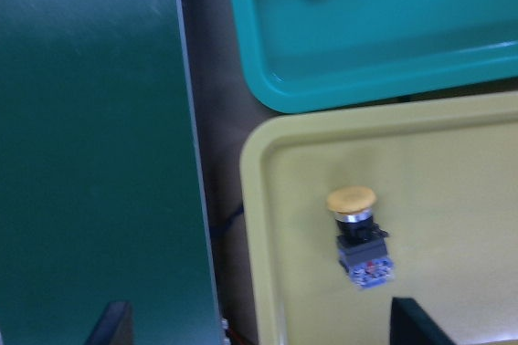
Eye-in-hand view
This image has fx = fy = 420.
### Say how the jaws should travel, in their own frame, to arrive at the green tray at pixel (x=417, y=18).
right by 13.7 cm, then up by 15.0 cm, then forward by 18.5 cm

